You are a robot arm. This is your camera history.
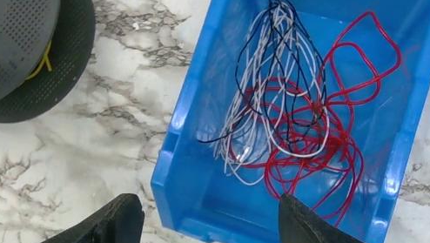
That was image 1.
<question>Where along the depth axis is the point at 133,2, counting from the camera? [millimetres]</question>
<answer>410 mm</answer>
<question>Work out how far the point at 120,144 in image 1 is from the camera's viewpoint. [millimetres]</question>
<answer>385 mm</answer>
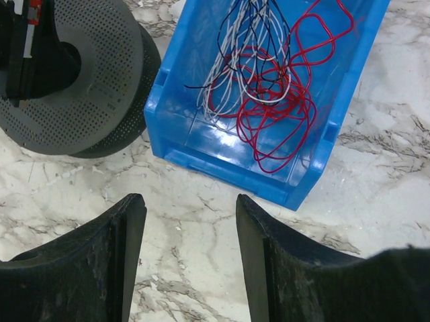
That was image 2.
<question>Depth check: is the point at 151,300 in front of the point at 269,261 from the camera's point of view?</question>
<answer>no</answer>
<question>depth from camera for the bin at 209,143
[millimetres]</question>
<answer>342 mm</answer>
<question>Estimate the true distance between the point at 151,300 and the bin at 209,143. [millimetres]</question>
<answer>203 mm</answer>
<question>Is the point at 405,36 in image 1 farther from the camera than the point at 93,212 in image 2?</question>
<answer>no</answer>
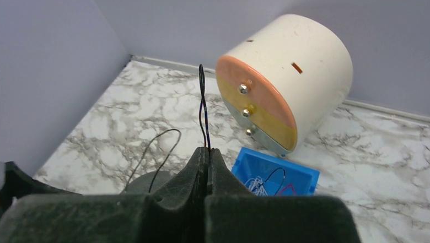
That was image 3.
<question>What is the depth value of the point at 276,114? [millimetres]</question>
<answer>417 mm</answer>
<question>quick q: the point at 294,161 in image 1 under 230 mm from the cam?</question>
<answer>no</answer>
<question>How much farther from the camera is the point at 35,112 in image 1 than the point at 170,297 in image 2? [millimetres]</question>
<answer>64 mm</answer>
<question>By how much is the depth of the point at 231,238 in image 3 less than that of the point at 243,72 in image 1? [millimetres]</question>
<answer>309 mm</answer>
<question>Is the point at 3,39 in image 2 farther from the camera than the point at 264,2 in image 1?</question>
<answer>no</answer>
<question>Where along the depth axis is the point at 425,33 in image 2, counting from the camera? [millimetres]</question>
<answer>320 mm</answer>
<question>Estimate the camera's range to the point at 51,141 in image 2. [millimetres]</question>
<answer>309 mm</answer>
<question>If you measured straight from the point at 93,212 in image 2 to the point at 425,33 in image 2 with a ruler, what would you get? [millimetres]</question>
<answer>433 mm</answer>
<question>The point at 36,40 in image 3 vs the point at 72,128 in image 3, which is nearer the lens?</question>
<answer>the point at 36,40 in image 3</answer>
